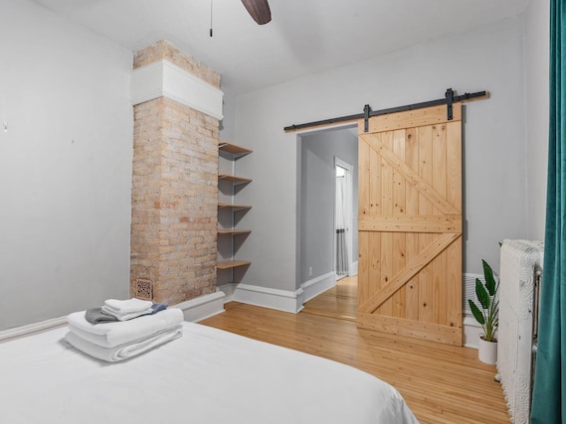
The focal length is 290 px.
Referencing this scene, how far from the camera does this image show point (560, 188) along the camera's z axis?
3.43 ft

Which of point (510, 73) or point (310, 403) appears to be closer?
point (310, 403)

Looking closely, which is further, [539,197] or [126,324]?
[539,197]

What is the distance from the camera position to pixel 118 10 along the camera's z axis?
8.69 feet

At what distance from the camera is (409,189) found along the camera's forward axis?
3002 mm

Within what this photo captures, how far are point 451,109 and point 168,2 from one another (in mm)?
2769

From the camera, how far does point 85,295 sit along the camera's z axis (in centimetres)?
282

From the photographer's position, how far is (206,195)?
3520 millimetres

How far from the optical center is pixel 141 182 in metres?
3.15

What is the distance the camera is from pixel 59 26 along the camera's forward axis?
2679 mm

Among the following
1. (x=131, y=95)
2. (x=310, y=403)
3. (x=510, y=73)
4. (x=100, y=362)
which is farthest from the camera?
(x=131, y=95)

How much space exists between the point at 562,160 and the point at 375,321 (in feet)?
8.38

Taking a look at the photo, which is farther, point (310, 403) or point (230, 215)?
point (230, 215)

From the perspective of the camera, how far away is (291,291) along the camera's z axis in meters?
3.80

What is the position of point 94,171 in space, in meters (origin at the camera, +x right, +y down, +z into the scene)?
(-1.87, -0.40, 2.92)

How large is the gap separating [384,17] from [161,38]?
7.33 feet

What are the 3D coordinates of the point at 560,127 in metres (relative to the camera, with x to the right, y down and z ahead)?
(1.04, -0.31, 1.06)

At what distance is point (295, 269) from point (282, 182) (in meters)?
1.18

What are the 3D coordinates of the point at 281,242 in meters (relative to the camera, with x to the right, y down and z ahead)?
(-0.02, 0.42, 3.92)

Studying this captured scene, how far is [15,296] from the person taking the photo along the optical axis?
2.39 m

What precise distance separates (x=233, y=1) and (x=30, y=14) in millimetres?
1727

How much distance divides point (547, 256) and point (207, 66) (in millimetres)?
3688

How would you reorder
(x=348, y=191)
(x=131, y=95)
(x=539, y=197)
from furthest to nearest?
(x=348, y=191) > (x=131, y=95) > (x=539, y=197)
